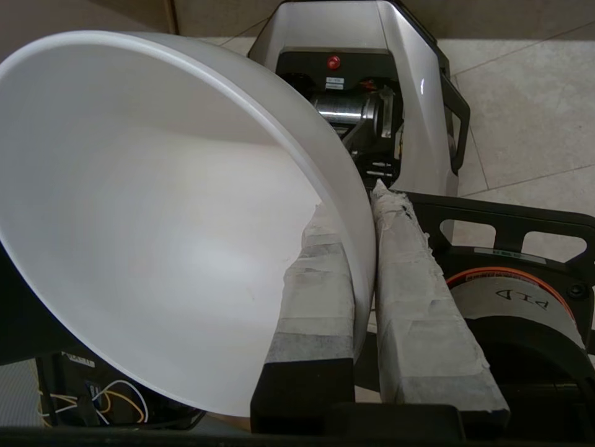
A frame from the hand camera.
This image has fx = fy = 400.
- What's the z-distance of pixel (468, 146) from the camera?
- roughly 41.9 inches
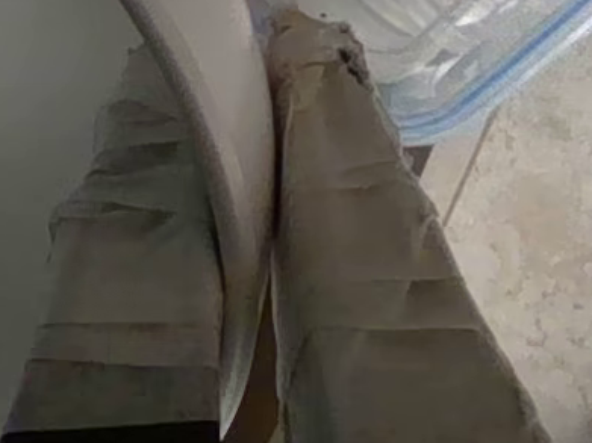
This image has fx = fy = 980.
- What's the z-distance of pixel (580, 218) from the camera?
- roughly 26.5 inches
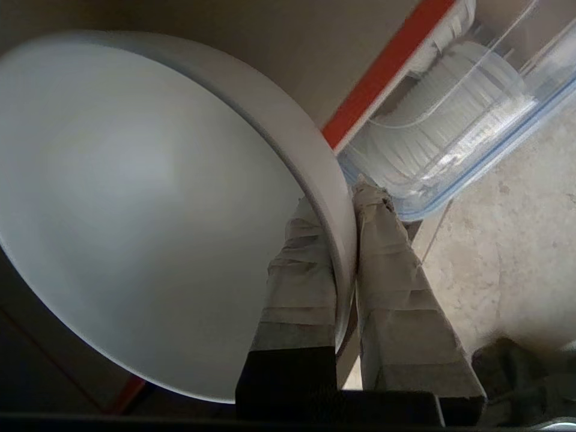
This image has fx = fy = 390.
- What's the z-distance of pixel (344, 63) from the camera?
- roughly 5.8 inches
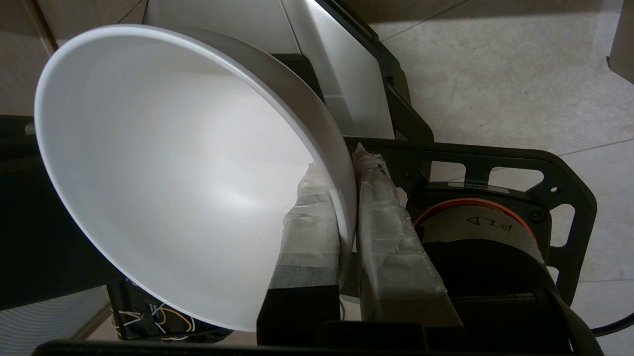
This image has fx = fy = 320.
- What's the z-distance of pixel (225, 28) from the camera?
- roughly 17.9 inches
